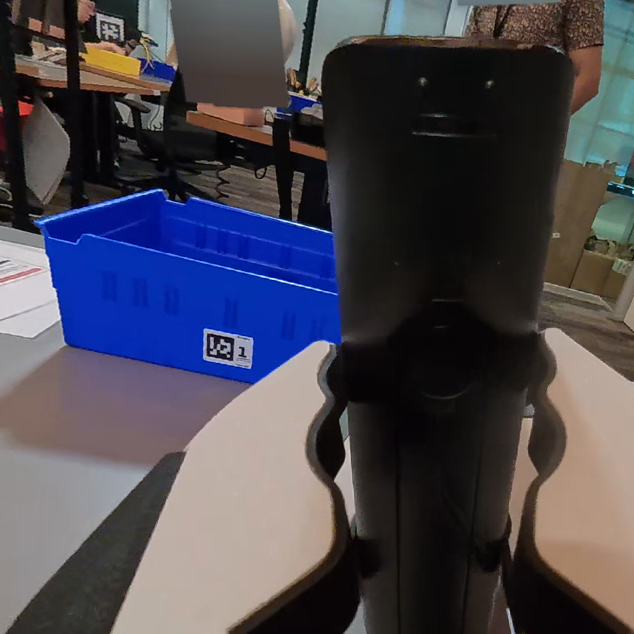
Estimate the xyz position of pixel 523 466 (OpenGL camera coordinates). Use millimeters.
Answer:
(136, -99, -324)

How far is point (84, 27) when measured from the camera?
501.0 centimetres

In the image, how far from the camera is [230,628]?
0.064 meters

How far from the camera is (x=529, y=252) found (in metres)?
0.098

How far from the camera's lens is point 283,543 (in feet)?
0.246

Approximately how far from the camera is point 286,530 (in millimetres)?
77

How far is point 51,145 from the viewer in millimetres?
3276

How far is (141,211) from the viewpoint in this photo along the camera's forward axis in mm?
619

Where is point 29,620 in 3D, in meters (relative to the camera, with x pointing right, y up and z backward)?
(-0.034, -0.038, -0.071)

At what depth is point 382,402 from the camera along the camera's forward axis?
118mm

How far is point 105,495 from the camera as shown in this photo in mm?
345

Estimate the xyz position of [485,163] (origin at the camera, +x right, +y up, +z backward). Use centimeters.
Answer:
(2.9, 2.5, -9.0)
